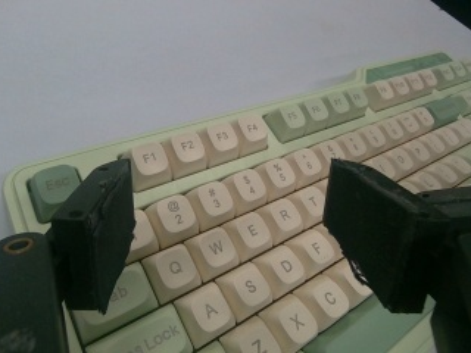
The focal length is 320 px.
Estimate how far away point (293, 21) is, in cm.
31.7
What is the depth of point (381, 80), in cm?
21.4
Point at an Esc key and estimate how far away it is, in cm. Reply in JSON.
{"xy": [53, 189], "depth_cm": 11.7}
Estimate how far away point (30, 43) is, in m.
0.214
